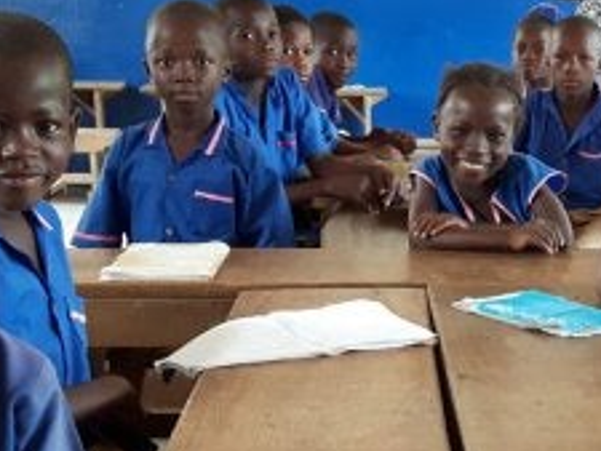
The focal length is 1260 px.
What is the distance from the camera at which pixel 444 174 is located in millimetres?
2756

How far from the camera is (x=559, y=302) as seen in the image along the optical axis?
1.92 metres

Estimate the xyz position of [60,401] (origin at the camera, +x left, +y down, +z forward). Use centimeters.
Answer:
(23, 17, 124)

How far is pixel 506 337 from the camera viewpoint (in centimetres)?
173

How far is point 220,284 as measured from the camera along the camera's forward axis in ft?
7.00

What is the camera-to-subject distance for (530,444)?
1296 millimetres

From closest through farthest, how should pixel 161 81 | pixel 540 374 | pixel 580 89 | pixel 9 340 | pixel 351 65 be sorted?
pixel 9 340 < pixel 540 374 < pixel 161 81 < pixel 580 89 < pixel 351 65

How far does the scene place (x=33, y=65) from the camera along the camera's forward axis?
1829mm

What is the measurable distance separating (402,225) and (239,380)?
147cm

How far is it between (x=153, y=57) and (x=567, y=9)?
463cm

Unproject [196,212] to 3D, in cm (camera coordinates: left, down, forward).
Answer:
(23, -3, 290)

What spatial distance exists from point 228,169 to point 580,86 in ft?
4.28

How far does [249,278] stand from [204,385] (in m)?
0.66

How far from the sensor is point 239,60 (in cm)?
394

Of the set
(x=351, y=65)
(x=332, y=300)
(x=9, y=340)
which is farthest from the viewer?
(x=351, y=65)

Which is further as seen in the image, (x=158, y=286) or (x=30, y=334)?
(x=158, y=286)

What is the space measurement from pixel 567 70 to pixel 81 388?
7.76 ft

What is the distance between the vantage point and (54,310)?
181 cm

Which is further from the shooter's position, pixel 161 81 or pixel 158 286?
pixel 161 81

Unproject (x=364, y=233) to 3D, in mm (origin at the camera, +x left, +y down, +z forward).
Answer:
(-145, 18, 2828)

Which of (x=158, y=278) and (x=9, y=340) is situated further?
(x=158, y=278)

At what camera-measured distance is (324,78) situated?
16.7 feet

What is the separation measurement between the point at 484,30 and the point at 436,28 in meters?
0.28
